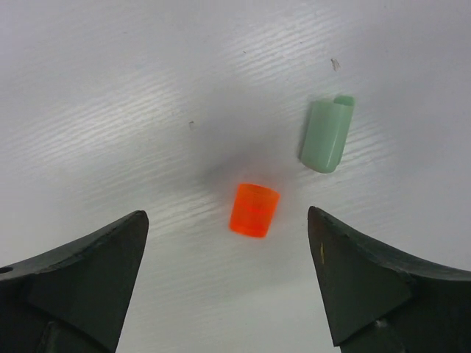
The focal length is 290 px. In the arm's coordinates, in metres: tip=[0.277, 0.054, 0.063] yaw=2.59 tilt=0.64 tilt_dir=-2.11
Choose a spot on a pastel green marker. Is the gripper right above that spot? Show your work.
Pastel green marker: at (321, 154)
Spot straight below the gripper: (229, 192)
Error right in the picture ≈ 0.053 m
Error up in the picture ≈ 0.028 m
Picture right, in the arm's axes = (cos(yaw), sin(yaw)) = (cos(2.59), sin(2.59)) = (-0.852, 0.524)
Picture up, in the arm's axes = (-sin(yaw), cos(yaw)) = (-0.524, -0.852)
Move = error right × picture right + error up × picture up = 0.053 × (-0.852, 0.524) + 0.028 × (-0.524, -0.852) = (-0.060, 0.004) m
New position = tip + move = (0.277, 0.054) + (-0.060, 0.004) = (0.217, 0.058) m
Length of the move = √((-0.060)² + 0.004²) = 0.060 m
Lined up (within 0.02 m)? 0.060 ≥ 0.02, so no
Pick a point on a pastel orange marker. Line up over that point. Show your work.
Pastel orange marker: at (255, 202)
Spot straight below the gripper: (229, 192)
Error right in the picture ≈ 0.017 m
Error up in the picture ≈ -0.004 m
Picture right, in the arm's axes = (cos(yaw), sin(yaw)) = (cos(2.59), sin(2.59)) = (-0.852, 0.524)
Picture up, in the arm's axes = (-sin(yaw), cos(yaw)) = (-0.524, -0.852)
Move = error right × picture right + error up × picture up = 0.017 × (-0.852, 0.524) + (-0.004) × (-0.524, -0.852) = (-0.012, 0.012) m
New position = tip + move = (0.277, 0.054) + (-0.012, 0.012) = (0.265, 0.066) m
Length of the move = √((-0.012)² + 0.012²) = 0.017 m
Lined up to begin with (within 0.02 m)? 0.017 < 0.02, so yes
